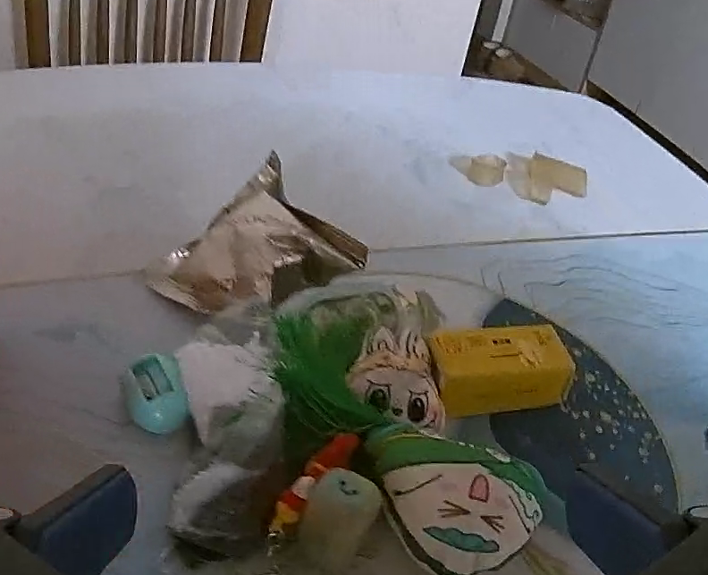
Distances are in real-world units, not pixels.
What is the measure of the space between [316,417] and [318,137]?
310mm

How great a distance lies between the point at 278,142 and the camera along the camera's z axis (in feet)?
1.66

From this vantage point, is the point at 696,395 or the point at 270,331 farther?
the point at 696,395

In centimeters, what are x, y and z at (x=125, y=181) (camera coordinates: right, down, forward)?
(-15.4, -7.2, 43.0)

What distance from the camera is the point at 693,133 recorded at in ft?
7.26

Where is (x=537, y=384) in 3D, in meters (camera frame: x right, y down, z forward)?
(0.091, 0.048, 0.321)

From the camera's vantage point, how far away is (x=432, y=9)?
1.39 m

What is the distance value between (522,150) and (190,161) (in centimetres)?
29.4

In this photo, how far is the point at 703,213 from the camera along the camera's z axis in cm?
57.0

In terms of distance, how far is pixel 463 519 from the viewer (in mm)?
232

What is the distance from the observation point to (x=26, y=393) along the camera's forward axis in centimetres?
28.3

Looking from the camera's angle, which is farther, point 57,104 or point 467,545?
point 57,104

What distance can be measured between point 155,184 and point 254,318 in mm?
187

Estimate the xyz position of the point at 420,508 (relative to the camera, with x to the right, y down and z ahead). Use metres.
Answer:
(0.024, 0.081, 0.235)

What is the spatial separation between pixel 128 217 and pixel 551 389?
26.8cm

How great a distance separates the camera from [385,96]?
61.0 centimetres

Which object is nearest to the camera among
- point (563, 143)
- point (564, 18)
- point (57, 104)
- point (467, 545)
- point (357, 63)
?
point (467, 545)

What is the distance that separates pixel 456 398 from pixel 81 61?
3.476 ft

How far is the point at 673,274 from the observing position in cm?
47.3

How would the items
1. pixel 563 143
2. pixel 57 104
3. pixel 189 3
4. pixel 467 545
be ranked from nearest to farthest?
pixel 467 545 → pixel 57 104 → pixel 563 143 → pixel 189 3

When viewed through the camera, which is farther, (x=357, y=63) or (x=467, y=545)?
(x=357, y=63)

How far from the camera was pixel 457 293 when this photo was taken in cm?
40.1

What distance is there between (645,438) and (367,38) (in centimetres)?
122.0
